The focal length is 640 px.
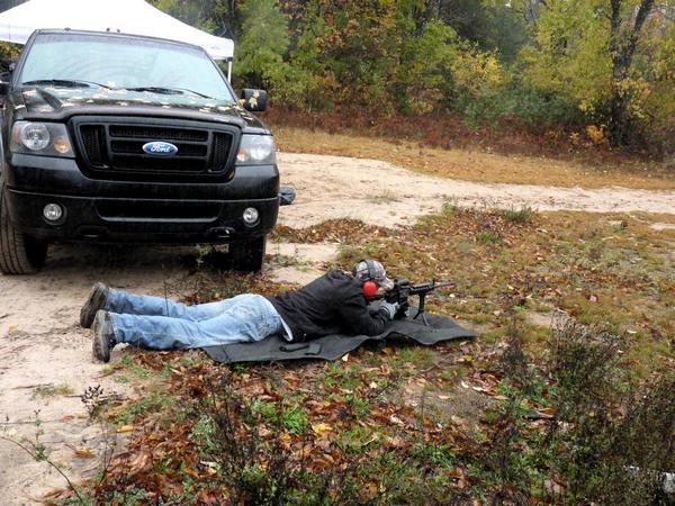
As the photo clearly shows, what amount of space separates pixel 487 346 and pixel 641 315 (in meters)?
2.15

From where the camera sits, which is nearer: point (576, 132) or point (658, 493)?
point (658, 493)

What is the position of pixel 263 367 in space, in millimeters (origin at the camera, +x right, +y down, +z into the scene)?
(-496, 768, 4277)

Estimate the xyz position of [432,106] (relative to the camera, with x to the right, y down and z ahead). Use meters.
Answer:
(4.11, -6.35, 27.48)

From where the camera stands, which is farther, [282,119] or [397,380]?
[282,119]

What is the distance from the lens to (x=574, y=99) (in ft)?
79.6

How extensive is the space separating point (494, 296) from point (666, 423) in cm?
299

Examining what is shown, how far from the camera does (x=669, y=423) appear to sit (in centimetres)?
350

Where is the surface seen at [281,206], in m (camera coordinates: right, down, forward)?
(-0.84, -0.70, 9.60)

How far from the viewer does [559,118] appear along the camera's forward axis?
25000 mm

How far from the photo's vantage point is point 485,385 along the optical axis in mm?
4398

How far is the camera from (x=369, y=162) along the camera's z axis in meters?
15.7

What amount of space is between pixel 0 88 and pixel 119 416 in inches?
152

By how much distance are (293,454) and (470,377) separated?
5.61 feet

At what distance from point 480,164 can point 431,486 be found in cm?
1550

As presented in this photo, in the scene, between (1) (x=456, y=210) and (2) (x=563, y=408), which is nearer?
(2) (x=563, y=408)

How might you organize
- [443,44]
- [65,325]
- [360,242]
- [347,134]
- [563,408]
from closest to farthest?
[563,408] → [65,325] → [360,242] → [347,134] → [443,44]

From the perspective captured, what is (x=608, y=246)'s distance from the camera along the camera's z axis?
9148 mm

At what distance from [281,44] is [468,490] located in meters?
23.3

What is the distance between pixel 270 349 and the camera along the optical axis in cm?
445

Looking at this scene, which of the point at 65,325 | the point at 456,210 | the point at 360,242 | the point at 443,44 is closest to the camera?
the point at 65,325

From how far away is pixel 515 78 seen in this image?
28.8m

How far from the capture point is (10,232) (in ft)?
17.3
